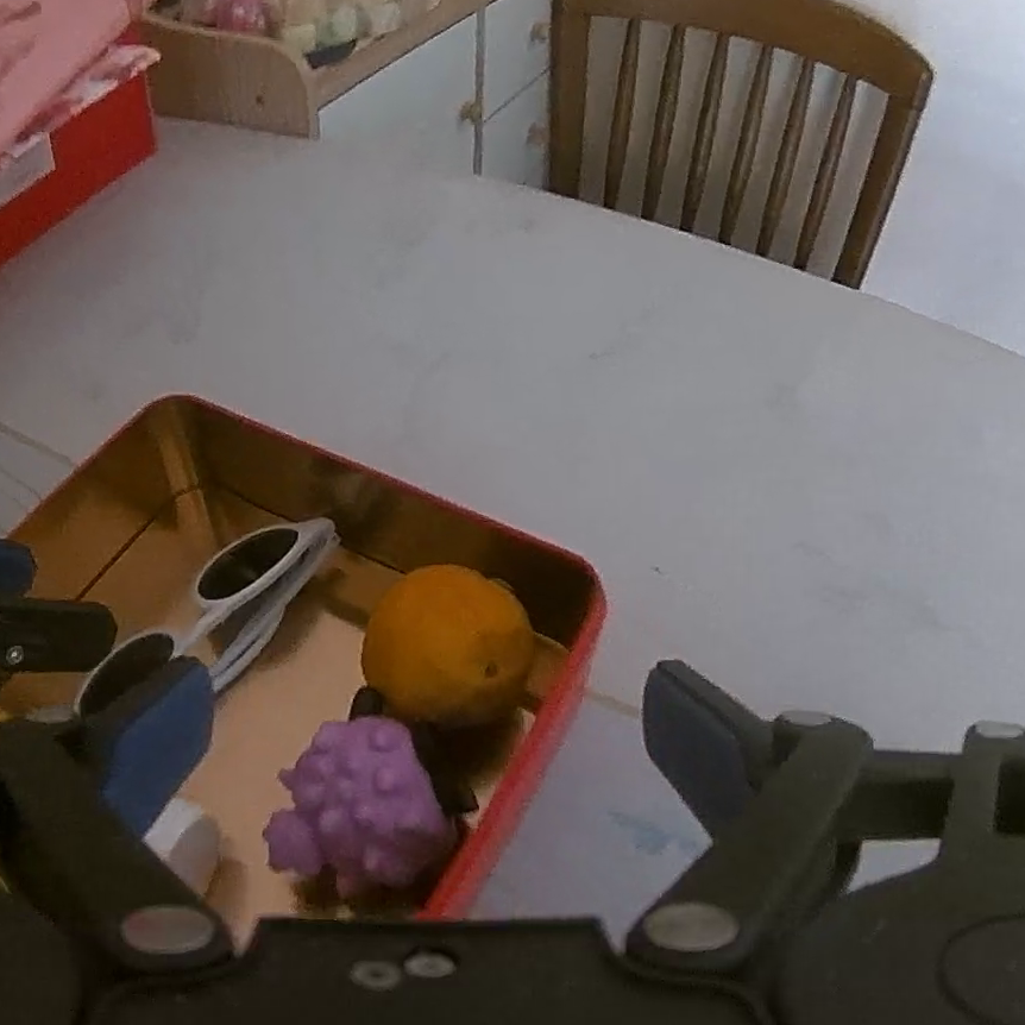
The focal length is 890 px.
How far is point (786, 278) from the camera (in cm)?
48.4
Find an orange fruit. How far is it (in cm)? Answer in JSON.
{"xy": [447, 641], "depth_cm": 25.9}
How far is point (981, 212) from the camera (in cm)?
94.4
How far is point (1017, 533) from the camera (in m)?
0.35
